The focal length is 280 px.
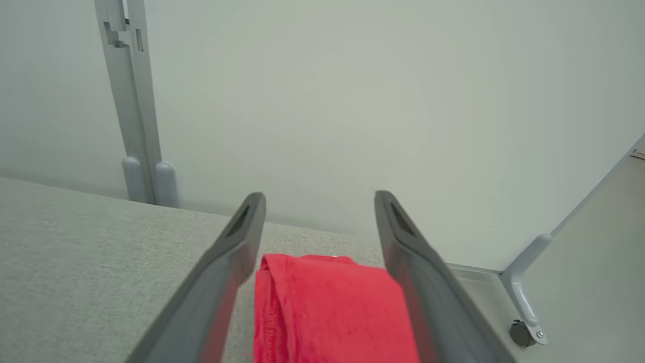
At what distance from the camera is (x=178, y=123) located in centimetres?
52.9

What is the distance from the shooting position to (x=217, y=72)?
18.74 inches

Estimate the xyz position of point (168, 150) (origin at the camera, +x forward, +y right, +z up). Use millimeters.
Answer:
(564, -325, 66)

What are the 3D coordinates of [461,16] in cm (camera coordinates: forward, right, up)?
(43.9, 22.1, 26.3)

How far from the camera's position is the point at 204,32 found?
438 millimetres

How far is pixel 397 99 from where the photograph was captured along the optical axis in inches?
20.38

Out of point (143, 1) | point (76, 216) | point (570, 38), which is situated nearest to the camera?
point (76, 216)

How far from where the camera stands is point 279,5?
16.55 inches

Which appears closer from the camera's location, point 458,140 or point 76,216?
point 76,216

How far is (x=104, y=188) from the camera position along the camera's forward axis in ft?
2.006

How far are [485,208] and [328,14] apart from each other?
56.7 centimetres

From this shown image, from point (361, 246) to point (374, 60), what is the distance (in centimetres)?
31.4

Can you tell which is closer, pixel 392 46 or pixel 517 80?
pixel 392 46

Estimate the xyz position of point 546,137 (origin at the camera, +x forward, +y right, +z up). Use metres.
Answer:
(0.573, 0.457, 0.090)

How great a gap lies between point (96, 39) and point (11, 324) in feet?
1.491

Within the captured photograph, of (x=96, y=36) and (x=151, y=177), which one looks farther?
(x=151, y=177)

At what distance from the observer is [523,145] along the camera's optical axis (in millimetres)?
585

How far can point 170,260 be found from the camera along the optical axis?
27.3 cm

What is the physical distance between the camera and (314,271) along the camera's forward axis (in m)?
0.225

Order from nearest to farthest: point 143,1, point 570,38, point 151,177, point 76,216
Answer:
point 76,216
point 143,1
point 570,38
point 151,177

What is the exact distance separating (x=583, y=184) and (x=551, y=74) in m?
0.313

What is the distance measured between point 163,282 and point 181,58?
383 mm

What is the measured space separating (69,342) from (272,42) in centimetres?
45.1
